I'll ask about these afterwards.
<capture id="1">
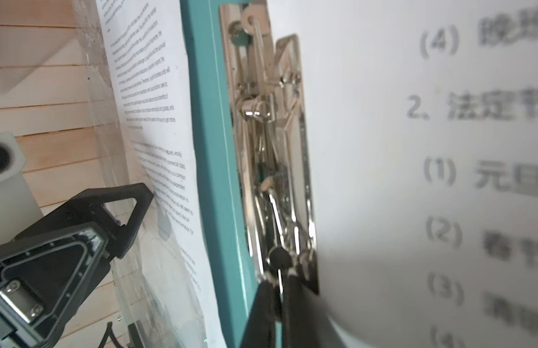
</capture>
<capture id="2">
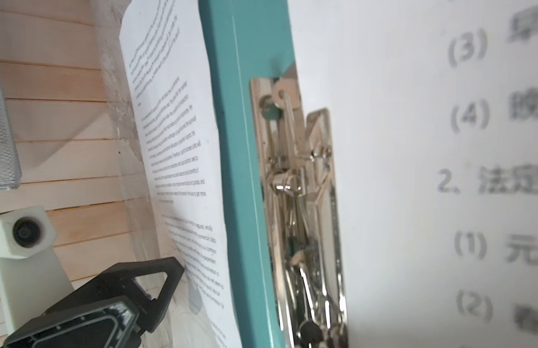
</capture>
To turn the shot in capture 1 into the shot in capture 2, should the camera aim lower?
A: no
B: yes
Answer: A
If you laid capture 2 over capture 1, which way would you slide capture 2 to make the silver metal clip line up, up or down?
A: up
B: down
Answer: A
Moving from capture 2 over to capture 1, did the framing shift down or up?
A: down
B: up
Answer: A
